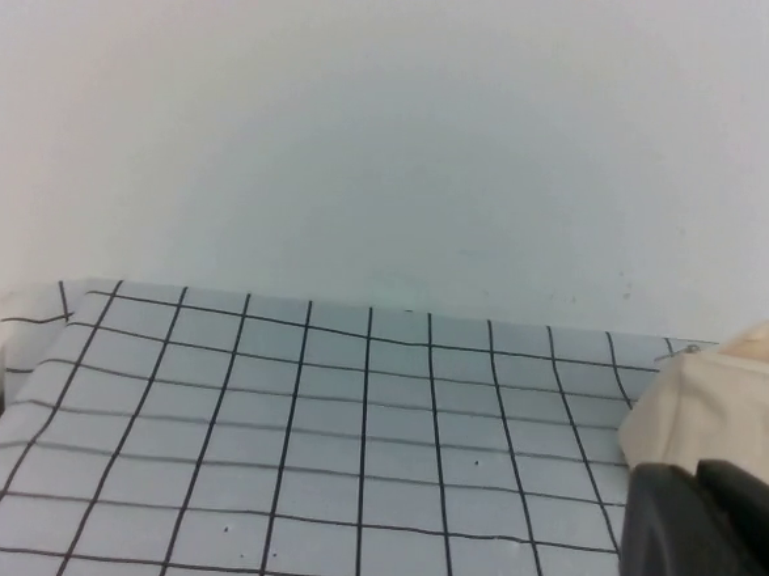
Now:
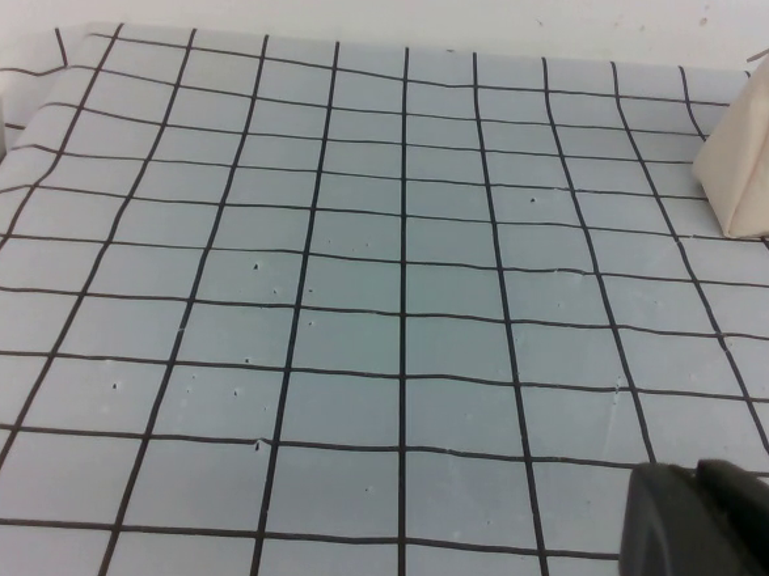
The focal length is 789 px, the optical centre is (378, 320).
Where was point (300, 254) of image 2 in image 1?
[267, 516]
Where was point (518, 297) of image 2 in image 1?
[461, 566]
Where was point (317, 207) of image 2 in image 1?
[285, 466]
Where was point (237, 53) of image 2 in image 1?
[222, 310]
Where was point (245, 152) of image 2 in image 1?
[223, 408]
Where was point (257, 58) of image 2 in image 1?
[239, 316]
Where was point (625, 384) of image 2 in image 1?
out of view
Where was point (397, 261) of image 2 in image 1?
[354, 523]
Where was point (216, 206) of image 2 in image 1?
[194, 463]
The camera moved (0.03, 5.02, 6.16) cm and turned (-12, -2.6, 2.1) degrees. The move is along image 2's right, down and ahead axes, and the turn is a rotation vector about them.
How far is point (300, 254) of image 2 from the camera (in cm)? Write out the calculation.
Match in image 1: (267, 516)
Lens distortion: small
With the camera's turn undone = (267, 516) rotated by (12, 2.6, -2.1) degrees = (310, 349)
Parallax in y = 349 - 254 = 95 px
Pixels from centre = 349 - 320 = 29 px
Depth = (focal length * move down - pixels from centre * move ahead) / parallax = (789 * 5.02 - 29 * 6.16) / 95 = (3960.78 - 178.64) / 95 = 3782.14 / 95 = 39.8 cm
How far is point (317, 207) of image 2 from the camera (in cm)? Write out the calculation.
Match in image 1: (285, 466)
Lens distortion: small
With the camera's turn undone = (285, 466) rotated by (12, 2.6, -2.1) degrees = (325, 301)
Parallax in y = 301 - 207 = 94 px
Pixels from centre = 301 - 320 = -19 px
Depth = (focal length * move down - pixels from centre * move ahead) / parallax = (789 * 5.02 - (-19) * 6.16) / 94 = (3960.78 - (-117.04)) / 94 = 4077.82 / 94 = 43.4 cm
